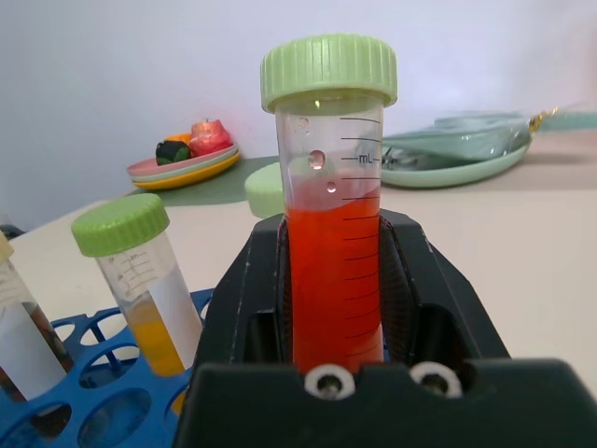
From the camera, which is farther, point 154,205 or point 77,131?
point 77,131

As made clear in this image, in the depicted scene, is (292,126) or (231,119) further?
(231,119)

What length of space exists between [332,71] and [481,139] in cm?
34.6

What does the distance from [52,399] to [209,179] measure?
0.53m

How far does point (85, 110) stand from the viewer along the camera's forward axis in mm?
840

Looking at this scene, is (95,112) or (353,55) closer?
(353,55)

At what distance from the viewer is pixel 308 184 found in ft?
0.28

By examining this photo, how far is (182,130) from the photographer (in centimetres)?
76.5

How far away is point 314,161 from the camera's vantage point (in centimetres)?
8.2

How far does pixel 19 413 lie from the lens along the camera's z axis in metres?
0.14

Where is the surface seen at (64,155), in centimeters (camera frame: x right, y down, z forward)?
(-58.3, -17.1, 92.4)

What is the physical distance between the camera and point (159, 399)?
13.7 centimetres

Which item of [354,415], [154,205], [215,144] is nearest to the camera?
[354,415]

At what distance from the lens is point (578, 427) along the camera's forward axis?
0.05 m

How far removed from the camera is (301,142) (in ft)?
0.27

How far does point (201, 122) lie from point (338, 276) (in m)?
0.67

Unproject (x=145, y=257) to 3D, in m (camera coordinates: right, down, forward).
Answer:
(-0.054, 0.012, 0.132)

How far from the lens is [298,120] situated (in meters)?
0.08

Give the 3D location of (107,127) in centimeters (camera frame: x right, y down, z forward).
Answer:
(-42.8, -21.9, 83.6)

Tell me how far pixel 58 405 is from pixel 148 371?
0.123 ft

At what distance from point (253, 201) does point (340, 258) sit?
0.04 meters

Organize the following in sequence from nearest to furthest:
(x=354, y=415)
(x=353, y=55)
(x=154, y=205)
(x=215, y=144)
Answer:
1. (x=354, y=415)
2. (x=353, y=55)
3. (x=154, y=205)
4. (x=215, y=144)

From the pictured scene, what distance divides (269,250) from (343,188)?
2.2cm
